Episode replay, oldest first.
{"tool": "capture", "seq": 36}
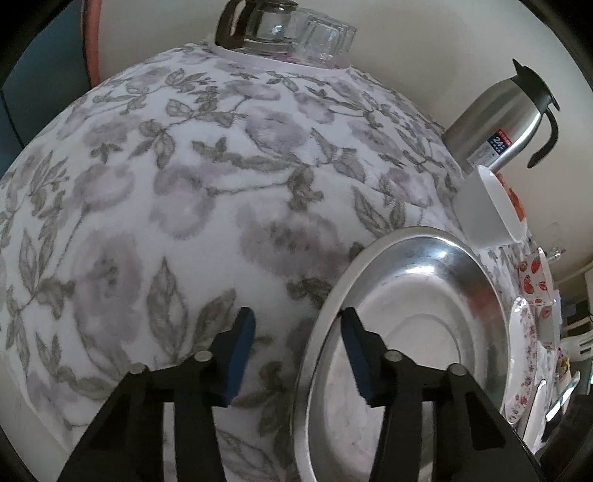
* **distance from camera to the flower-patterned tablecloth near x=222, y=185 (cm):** 15
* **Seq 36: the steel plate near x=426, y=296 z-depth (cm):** 17
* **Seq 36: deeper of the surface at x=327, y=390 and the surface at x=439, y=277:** surface at x=439, y=277
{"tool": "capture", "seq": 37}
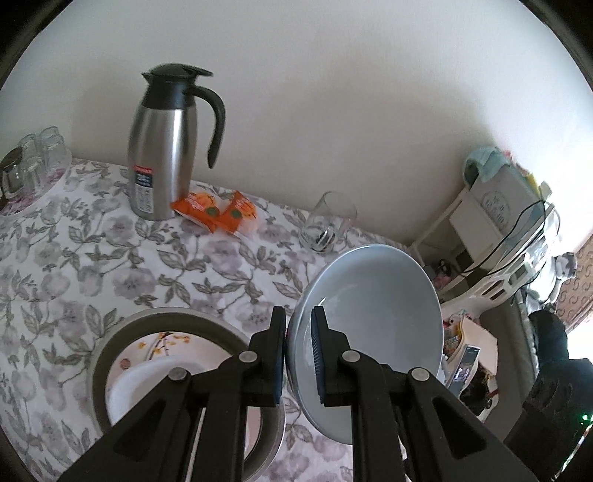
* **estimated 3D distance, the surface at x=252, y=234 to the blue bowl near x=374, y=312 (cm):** 31
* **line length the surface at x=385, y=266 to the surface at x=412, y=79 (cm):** 49
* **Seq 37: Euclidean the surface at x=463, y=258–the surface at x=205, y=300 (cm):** 99
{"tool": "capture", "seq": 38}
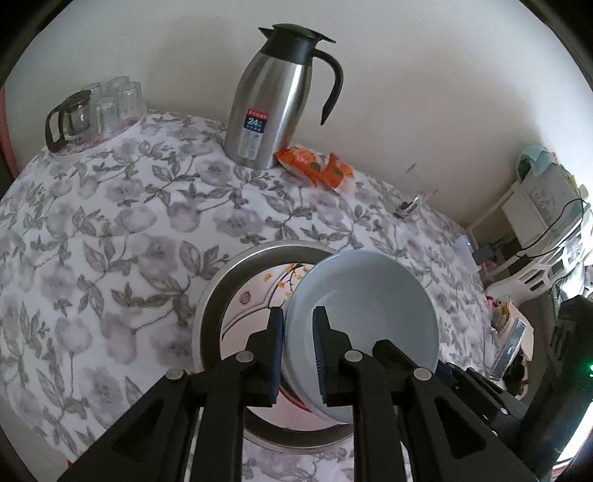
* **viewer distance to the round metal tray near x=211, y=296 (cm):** 20
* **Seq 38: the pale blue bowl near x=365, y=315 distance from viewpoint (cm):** 16
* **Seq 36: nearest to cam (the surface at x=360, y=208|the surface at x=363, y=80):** surface at x=360, y=208
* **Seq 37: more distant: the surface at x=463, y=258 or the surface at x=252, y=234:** surface at x=463, y=258
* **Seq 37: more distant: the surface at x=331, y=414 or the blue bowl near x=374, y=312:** blue bowl near x=374, y=312
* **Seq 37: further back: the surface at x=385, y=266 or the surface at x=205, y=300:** surface at x=205, y=300
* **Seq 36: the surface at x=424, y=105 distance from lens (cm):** 37
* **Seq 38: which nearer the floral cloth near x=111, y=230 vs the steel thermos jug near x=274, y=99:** floral cloth
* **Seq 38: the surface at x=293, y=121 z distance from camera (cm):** 35
